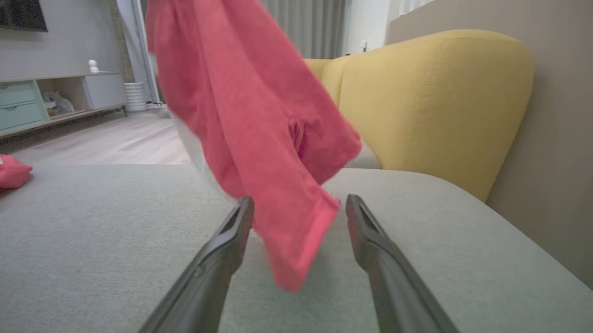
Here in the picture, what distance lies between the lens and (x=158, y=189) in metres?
0.362

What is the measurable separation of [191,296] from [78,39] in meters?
3.581

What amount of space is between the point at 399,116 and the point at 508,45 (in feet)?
0.906

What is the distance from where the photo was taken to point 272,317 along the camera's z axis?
19.3cm

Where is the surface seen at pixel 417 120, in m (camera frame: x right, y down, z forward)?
(0.311, -0.165, 0.582)

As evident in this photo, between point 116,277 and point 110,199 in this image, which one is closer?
point 116,277

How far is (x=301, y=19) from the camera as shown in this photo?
123.30 inches

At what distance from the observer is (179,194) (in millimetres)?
349

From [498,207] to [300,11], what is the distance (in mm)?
3508

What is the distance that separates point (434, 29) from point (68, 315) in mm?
1422

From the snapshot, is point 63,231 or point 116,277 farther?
point 63,231

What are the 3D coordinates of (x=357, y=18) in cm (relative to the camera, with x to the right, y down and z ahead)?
(65.0, -178.7, 240.0)

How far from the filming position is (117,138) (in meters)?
1.881

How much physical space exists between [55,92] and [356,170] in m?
3.041

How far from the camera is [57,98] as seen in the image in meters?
2.011

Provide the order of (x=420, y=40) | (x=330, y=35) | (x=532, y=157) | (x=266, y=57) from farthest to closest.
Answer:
(x=330, y=35) > (x=420, y=40) > (x=532, y=157) > (x=266, y=57)

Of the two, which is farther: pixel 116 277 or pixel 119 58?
pixel 119 58

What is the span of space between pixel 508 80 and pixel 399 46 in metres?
0.357

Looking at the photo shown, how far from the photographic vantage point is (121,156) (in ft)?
5.003

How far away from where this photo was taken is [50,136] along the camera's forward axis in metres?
1.899

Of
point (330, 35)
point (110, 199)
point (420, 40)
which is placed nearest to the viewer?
point (110, 199)

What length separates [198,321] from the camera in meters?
0.057

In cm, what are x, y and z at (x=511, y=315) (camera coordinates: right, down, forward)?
(20.0, 12.2, 20.1)
